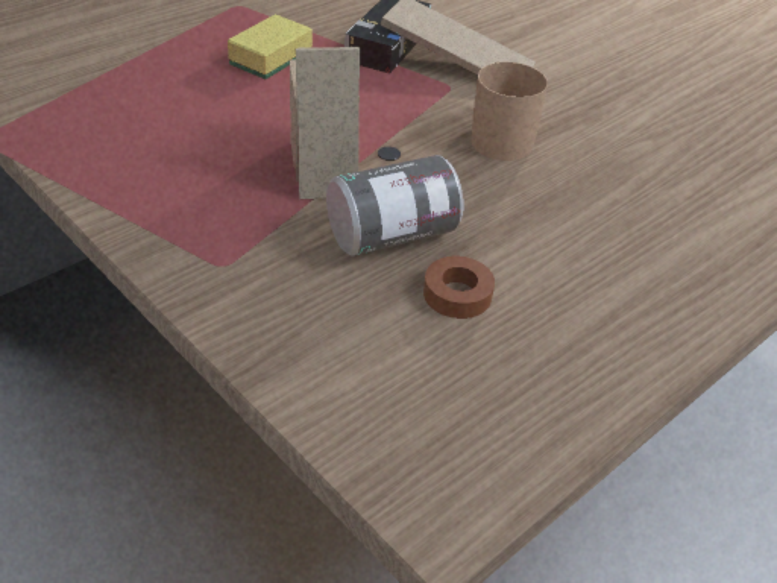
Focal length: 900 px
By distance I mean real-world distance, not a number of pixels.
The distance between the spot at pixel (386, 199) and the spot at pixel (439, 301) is 4 inches.
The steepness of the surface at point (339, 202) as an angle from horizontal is 89°.
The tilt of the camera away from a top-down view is 47°.
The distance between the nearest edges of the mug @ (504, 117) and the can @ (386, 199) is 4 inches.
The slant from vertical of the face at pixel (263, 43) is 90°.
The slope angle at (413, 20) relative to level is 14°.
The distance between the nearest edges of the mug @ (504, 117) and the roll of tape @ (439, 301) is 7 inches.
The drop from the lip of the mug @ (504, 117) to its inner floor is 3 inches.
